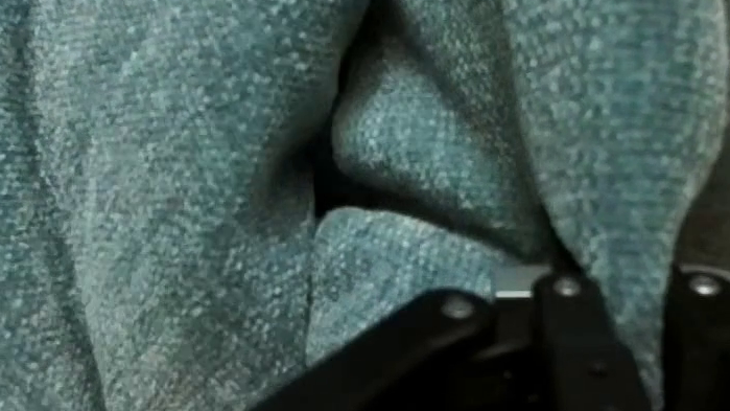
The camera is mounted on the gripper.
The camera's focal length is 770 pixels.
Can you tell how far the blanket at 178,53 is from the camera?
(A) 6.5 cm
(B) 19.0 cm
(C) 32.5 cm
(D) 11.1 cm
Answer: (B)
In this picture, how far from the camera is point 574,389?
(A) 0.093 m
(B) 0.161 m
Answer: (A)
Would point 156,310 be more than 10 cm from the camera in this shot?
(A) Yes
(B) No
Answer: (A)
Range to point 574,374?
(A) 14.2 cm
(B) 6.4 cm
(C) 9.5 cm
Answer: (C)
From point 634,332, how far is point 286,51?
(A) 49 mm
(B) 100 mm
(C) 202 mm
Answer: (B)
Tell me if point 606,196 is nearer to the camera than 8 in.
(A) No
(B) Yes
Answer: (B)
